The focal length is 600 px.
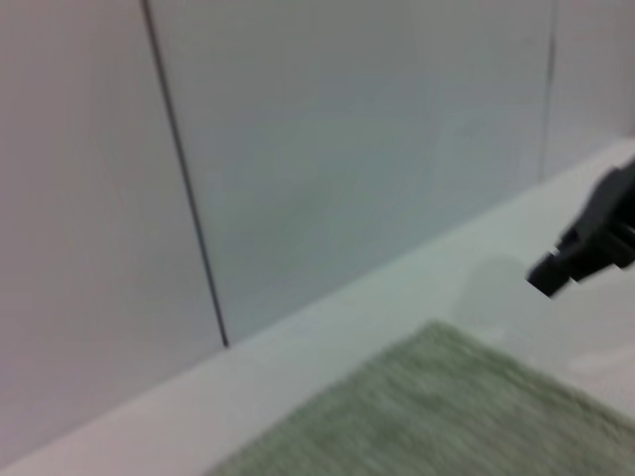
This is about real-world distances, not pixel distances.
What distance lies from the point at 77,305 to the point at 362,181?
9.62 inches

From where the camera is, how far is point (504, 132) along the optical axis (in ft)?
1.982

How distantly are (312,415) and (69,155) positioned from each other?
0.741 feet

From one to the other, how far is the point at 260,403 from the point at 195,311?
8.6 centimetres

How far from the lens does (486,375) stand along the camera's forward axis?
419 millimetres

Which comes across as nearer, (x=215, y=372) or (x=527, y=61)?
(x=215, y=372)

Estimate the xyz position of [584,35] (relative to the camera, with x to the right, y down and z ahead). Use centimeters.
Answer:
(28.0, -21.0, 62.4)

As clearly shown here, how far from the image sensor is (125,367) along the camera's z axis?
43.8cm

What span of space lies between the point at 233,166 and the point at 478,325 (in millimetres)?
225

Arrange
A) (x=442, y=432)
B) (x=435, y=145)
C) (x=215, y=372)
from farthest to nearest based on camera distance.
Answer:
(x=435, y=145)
(x=215, y=372)
(x=442, y=432)

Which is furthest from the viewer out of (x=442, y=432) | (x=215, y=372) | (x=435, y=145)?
(x=435, y=145)

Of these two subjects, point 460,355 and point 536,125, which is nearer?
point 460,355

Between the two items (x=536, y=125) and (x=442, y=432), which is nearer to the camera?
(x=442, y=432)

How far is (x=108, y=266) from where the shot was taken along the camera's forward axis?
404 mm

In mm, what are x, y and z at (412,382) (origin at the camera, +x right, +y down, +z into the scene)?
(71, 99, 421)

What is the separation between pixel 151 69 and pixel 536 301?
341 millimetres

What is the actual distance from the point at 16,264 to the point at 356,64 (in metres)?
0.277

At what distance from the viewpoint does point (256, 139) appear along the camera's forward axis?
1.423 ft

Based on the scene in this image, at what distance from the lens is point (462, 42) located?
1.723 ft

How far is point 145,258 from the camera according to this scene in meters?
0.418

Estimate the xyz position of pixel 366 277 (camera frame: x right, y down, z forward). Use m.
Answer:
(0.051, 0.034, 0.553)

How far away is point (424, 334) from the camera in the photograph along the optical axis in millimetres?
460

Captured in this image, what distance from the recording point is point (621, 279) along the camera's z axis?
50.5 centimetres
